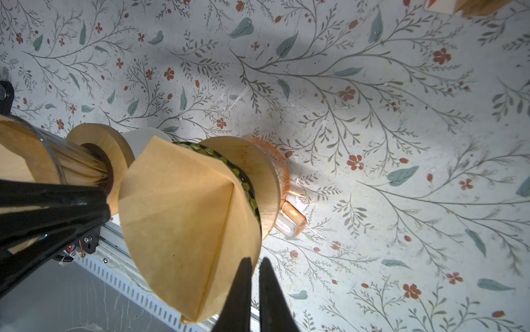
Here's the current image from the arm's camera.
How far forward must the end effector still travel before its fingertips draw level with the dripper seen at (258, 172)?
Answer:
Approximately 7.2 centimetres
